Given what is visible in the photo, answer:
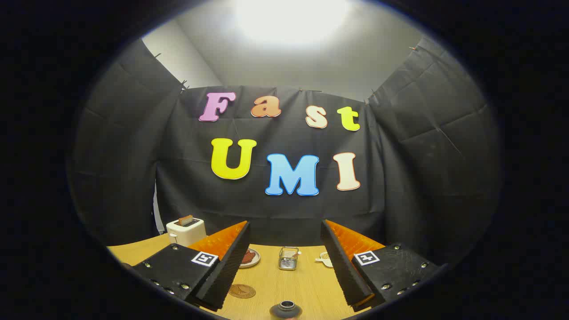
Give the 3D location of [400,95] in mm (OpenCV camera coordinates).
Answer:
(742, -531, 629)

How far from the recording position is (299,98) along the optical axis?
1.063 meters

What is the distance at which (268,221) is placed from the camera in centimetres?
81.7

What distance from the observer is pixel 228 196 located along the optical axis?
2.817 ft

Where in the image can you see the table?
(302, 284)

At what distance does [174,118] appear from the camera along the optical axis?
1.010 metres

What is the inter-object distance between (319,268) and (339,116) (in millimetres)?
1105

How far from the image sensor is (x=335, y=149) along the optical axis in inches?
36.74

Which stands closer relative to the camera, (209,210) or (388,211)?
(388,211)

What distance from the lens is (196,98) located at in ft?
3.508

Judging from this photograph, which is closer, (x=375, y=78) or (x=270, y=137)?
(x=270, y=137)

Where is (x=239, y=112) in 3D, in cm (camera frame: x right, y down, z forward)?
(-37.5, -48.3, 102.8)

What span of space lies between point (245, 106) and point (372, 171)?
3.561 feet

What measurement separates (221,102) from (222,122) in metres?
0.267

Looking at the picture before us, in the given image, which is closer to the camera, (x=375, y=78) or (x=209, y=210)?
(x=209, y=210)

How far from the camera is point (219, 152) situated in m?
0.935

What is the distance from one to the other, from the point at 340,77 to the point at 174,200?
2651 mm

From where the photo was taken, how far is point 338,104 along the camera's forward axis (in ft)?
3.432
